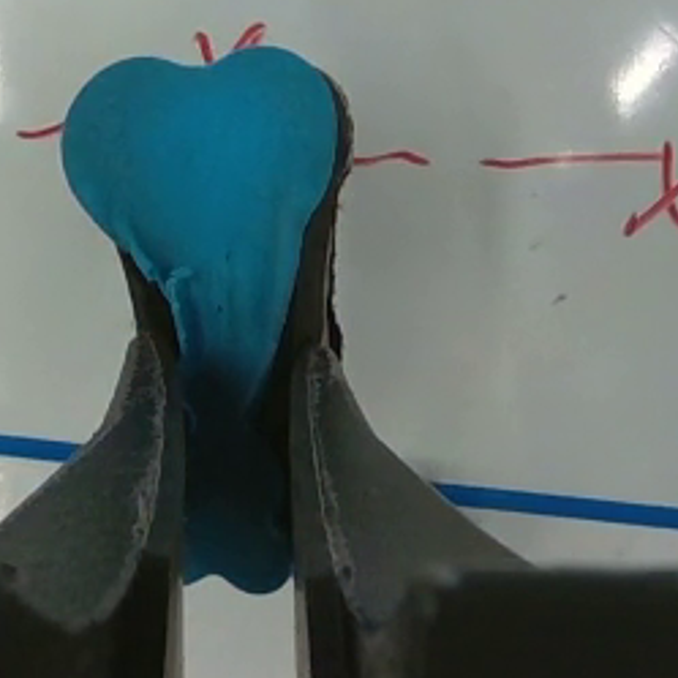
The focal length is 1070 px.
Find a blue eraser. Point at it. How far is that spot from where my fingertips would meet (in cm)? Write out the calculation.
Where the fingertips would meet: pixel (248, 374), depth ≈ 14.9 cm
Blue eraser: pixel (205, 183), depth ≈ 13.5 cm
Forward = object depth − fingertip depth = 13.5 − 14.9 = -1.4 cm
Right of the fingertips ≈ -0.5 cm
Down from the fingertips ≈ -2.6 cm
Distance = √(forward² + right² + down²) = √((-1.4)² + (-0.5)² + (-2.6)²) = 3.0 cm
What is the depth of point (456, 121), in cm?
23.0
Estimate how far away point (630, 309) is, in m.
0.25
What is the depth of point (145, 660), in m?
0.07
